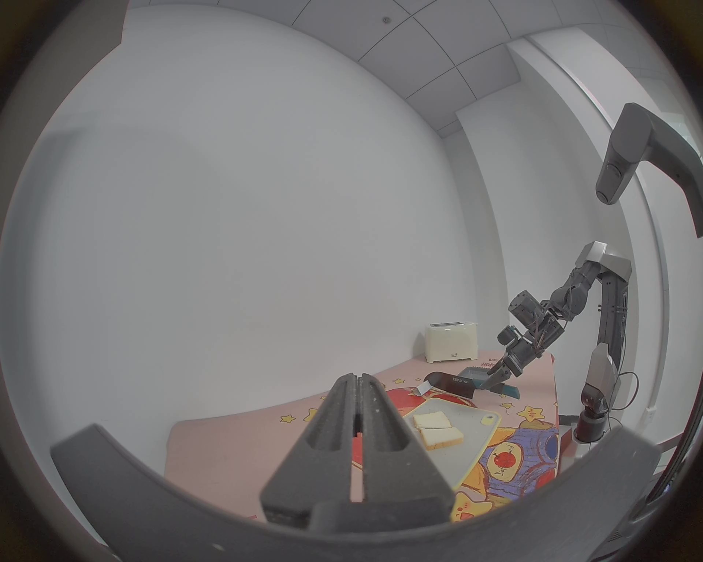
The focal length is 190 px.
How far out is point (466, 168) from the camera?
5.588 feet

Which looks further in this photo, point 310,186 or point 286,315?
point 310,186

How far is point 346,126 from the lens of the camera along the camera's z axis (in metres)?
0.79

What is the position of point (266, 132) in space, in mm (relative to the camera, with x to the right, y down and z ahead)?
(-309, -516, 522)

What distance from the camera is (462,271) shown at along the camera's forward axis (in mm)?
1431

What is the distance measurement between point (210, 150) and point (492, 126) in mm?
2204

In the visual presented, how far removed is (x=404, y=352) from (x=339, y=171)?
0.83 m

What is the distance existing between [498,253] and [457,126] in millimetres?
1597

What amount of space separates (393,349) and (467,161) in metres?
2.13

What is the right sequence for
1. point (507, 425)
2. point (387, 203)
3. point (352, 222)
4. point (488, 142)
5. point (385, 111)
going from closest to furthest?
point (507, 425) < point (352, 222) < point (387, 203) < point (385, 111) < point (488, 142)

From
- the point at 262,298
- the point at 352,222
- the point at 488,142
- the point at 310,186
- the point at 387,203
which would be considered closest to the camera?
the point at 262,298

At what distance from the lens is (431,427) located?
0.32 meters

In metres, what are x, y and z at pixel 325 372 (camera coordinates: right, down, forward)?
(-0.094, 0.289, 0.565)

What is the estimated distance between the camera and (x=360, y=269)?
28.22 inches

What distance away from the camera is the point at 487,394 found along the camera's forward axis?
1.360 ft

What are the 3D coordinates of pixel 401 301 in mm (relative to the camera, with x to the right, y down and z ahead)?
(212, 95, 854)

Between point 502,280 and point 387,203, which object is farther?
point 502,280

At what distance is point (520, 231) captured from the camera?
1174 millimetres

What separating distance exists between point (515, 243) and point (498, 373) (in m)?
1.40

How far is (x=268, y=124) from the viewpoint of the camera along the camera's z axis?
1.728 feet

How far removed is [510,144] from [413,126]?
0.89 m

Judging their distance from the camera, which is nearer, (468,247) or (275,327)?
(275,327)

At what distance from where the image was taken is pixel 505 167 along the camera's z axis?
1.22 meters
